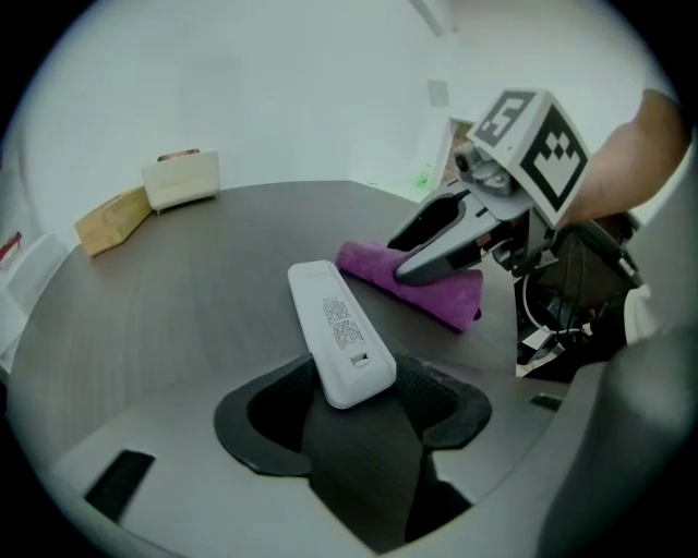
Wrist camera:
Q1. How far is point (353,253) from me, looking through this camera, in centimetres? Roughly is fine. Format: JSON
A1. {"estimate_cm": 18}

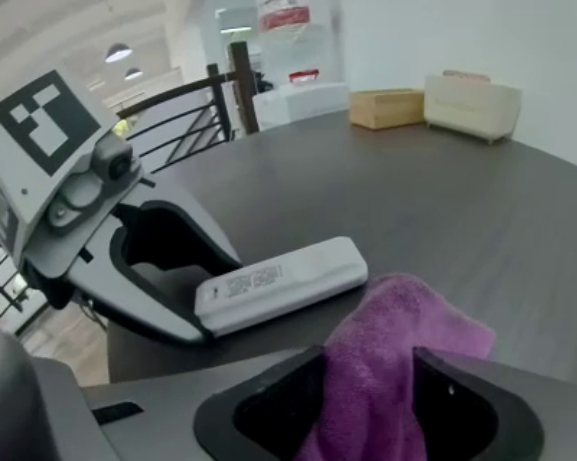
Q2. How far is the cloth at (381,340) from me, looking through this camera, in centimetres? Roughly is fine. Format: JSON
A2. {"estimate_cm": 10}

